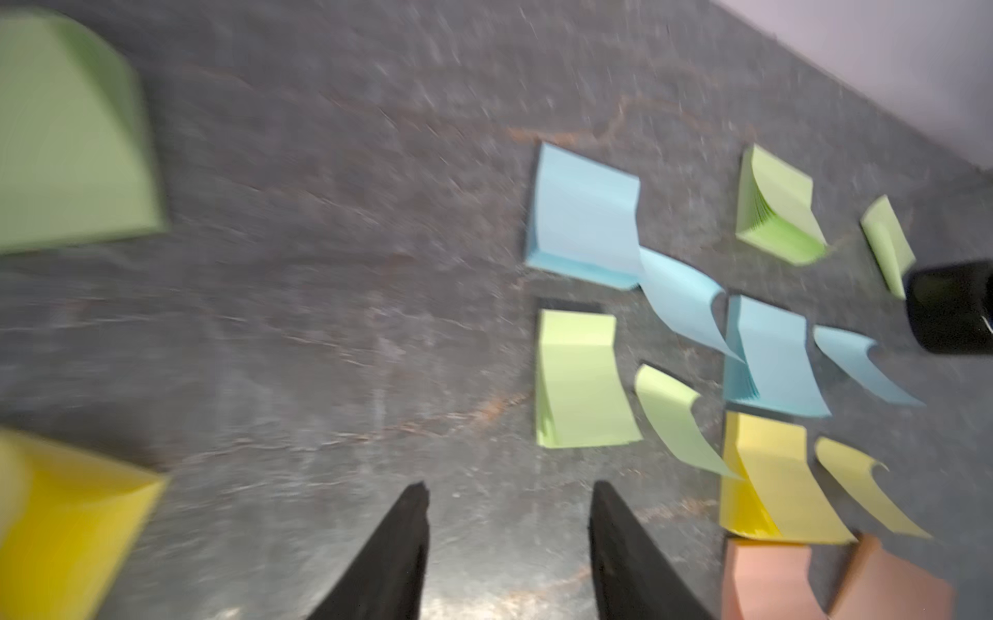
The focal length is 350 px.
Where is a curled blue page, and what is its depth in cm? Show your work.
Position in the image: (770, 382)
Edge pixels: (776, 411), (782, 309)
Size in pixels = √((782 − 776)² + (411 − 309)²) = 102 px
True size ≈ 7.9 cm
Depth = focal length × true size / size in pixels = 350 × 7.9 / 102 = 27.1 cm
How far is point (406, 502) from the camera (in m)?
0.085
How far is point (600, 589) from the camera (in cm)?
8.5
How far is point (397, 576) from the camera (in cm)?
7.0
